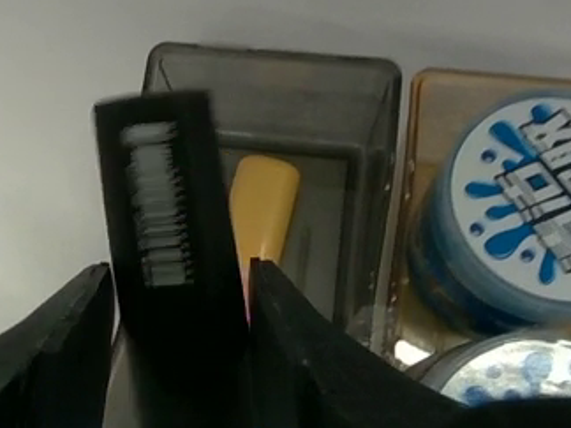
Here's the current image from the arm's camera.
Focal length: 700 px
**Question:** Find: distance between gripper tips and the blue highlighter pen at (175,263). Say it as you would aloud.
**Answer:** two centimetres

